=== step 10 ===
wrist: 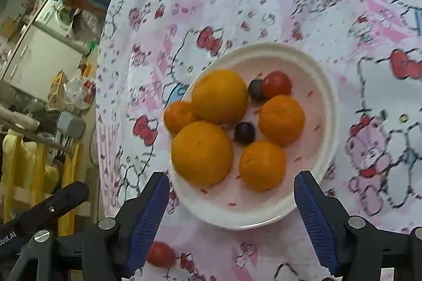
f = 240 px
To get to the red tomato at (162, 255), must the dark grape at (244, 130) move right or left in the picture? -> left
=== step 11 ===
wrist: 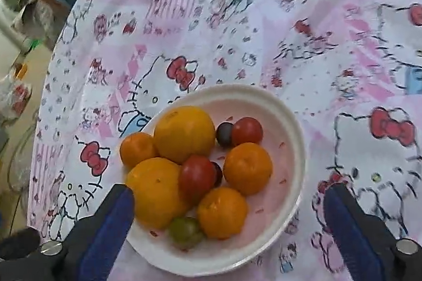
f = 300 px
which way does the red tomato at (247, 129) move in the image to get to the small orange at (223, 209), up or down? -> down
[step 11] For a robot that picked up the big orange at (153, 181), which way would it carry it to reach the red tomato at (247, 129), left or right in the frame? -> right
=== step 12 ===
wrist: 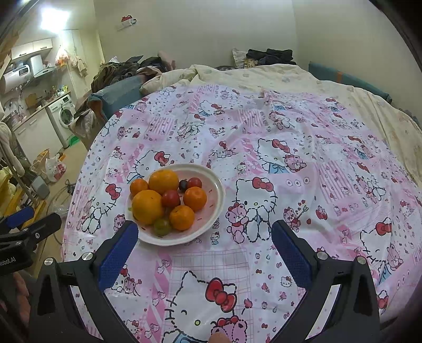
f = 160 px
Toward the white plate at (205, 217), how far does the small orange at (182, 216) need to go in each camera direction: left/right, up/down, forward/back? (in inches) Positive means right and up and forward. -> [1.5, -0.3, 0.9]
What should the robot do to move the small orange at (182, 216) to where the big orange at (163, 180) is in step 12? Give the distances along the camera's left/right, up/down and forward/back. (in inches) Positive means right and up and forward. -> [-1.7, 2.3, 1.9]
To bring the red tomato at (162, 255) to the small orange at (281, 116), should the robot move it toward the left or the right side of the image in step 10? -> right
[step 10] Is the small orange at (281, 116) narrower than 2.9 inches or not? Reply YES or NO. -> YES
